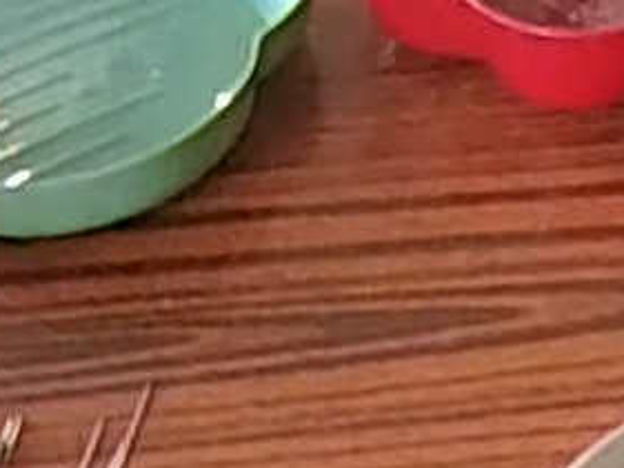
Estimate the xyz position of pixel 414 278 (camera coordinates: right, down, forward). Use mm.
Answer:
(31, 13, 508)

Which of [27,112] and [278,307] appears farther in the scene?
[27,112]

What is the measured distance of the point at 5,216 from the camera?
0.550 metres

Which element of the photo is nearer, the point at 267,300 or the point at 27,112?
the point at 267,300

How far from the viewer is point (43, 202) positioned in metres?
0.550

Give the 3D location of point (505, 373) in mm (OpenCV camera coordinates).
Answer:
(54, 39, 473)

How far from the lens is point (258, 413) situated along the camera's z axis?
468mm

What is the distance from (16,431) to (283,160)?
0.145 metres

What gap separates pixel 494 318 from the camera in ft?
1.613

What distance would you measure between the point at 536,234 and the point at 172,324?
11.6cm

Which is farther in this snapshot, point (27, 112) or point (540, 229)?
point (27, 112)

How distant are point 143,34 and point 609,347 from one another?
0.234 metres

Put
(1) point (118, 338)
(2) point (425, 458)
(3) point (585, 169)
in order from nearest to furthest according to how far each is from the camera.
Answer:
(2) point (425, 458), (1) point (118, 338), (3) point (585, 169)

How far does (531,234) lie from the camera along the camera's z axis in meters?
0.522

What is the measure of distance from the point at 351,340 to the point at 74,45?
19.7 centimetres

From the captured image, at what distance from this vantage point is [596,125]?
0.566 m

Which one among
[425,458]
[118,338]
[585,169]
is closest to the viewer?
[425,458]

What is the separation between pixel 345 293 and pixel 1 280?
0.112 meters

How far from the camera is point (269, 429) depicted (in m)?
0.464

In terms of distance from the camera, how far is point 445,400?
0.467 m

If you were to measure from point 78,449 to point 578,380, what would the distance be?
0.138 metres

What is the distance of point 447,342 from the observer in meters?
0.484

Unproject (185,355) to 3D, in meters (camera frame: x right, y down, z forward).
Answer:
(-0.036, 0.035, 0.488)
